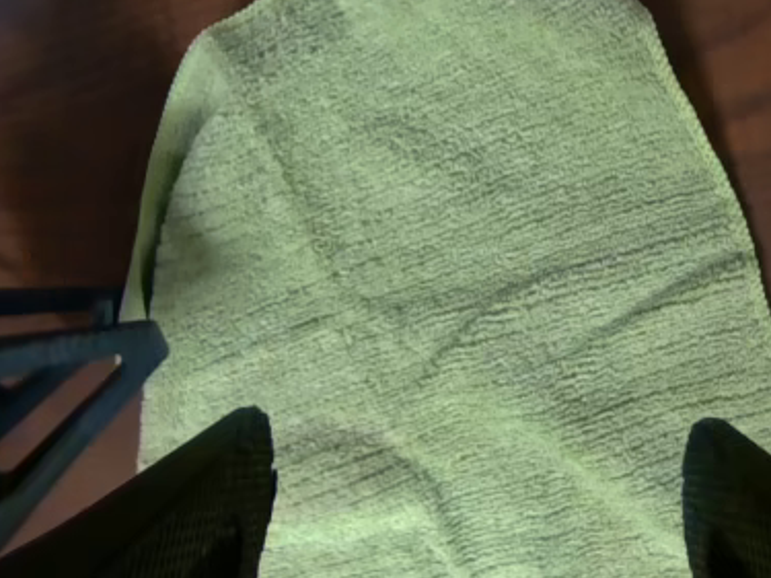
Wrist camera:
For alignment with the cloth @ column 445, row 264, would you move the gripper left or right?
left
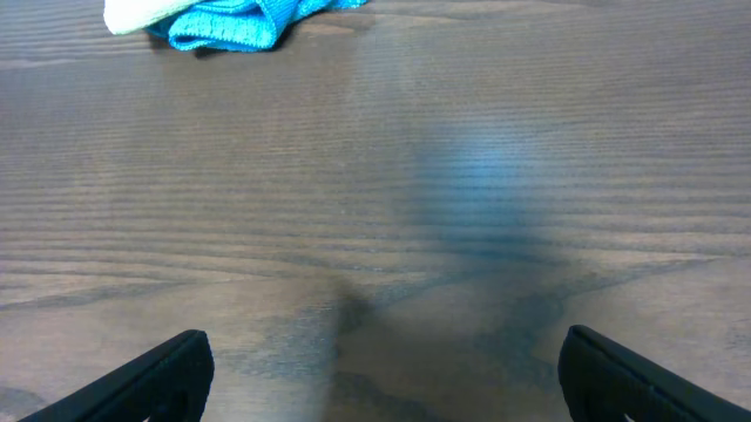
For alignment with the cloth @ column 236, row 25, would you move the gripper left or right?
left
